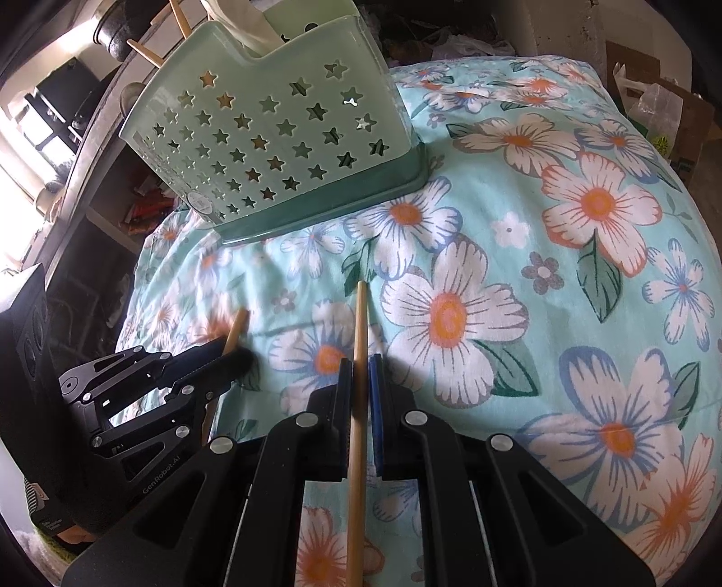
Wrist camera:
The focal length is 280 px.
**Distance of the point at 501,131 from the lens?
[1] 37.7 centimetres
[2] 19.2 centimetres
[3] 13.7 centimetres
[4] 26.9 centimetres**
[3] 13.7 centimetres

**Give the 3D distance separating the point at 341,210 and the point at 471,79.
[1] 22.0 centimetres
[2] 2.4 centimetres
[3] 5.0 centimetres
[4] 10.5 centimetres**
[1] 22.0 centimetres

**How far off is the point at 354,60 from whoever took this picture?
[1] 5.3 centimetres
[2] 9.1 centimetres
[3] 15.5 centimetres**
[2] 9.1 centimetres

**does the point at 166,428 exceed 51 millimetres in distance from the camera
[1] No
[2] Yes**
[2] Yes

